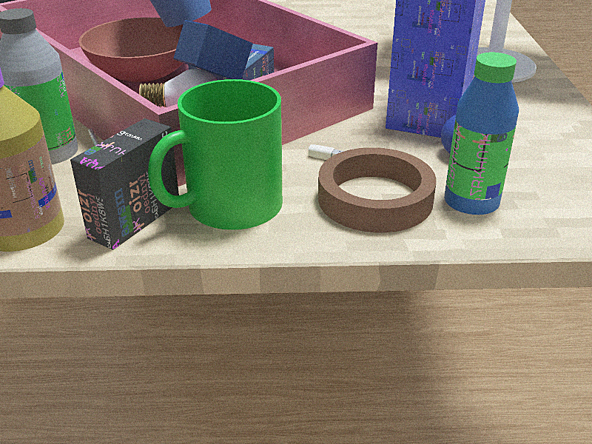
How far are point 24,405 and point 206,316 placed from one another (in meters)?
0.426

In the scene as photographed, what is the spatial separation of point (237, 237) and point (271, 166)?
0.064 meters

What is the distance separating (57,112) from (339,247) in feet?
0.967

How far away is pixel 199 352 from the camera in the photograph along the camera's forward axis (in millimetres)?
1495

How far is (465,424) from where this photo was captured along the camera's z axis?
1.337 metres

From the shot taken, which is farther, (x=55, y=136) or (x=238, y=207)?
(x=55, y=136)

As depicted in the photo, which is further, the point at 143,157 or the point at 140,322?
the point at 140,322

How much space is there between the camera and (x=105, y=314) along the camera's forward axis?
5.229ft

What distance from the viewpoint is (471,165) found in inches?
21.97

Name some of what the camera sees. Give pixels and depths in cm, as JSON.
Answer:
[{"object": "block", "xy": [212, 49], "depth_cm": 66.5}, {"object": "plug", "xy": [322, 152], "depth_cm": 65.3}]

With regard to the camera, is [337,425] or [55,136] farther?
[337,425]

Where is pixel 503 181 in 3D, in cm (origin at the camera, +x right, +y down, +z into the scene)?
(17.4, -3.4, 57.6)

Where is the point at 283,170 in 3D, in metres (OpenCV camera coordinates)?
(-0.011, -0.048, 0.643)

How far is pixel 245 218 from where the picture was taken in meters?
0.561

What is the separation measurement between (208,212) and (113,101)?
6.30 inches

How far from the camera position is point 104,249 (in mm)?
544

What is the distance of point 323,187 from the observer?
0.575 meters

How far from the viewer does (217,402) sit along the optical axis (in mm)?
1383
